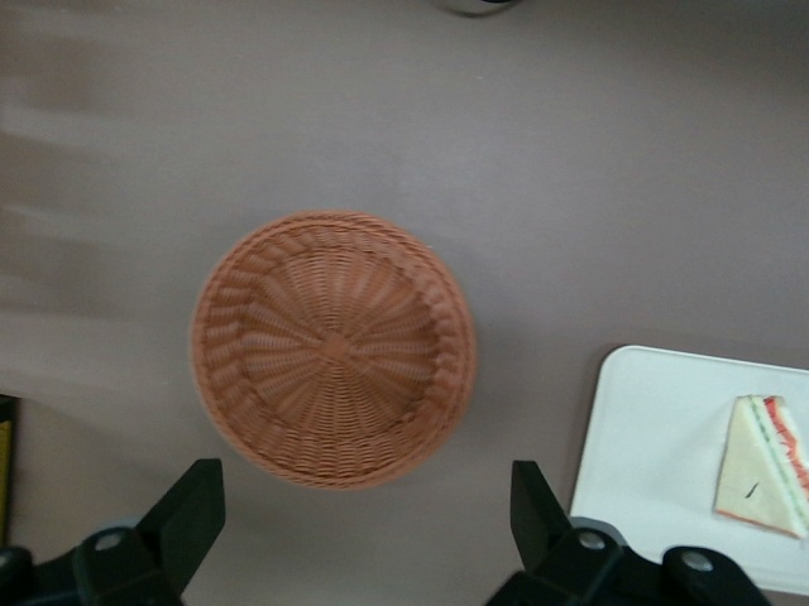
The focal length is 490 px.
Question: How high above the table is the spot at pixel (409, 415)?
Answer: 17 millimeters

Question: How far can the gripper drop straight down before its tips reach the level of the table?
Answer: 387 millimeters

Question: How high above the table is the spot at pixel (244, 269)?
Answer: 38 millimeters

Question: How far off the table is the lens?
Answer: 541 millimeters

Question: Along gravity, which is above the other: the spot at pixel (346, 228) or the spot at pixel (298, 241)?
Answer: The spot at pixel (346, 228)

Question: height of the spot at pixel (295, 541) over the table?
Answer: 0 millimeters

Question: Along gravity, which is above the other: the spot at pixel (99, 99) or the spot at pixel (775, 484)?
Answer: The spot at pixel (775, 484)

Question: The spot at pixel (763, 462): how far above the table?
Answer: 16 millimeters

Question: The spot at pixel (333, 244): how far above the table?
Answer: 20 millimeters

